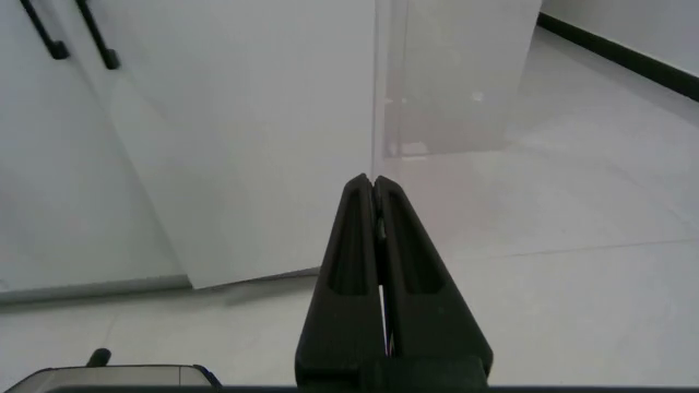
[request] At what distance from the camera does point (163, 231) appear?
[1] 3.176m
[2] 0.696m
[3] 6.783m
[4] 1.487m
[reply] 2
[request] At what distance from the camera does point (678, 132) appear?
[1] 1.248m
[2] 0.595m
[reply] 1
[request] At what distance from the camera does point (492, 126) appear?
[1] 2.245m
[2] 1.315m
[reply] 2
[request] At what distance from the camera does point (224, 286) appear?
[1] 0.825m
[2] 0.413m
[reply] 1
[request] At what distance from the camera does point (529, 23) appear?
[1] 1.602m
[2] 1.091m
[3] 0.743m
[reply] 2
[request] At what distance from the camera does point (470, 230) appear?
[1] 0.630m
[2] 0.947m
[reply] 2
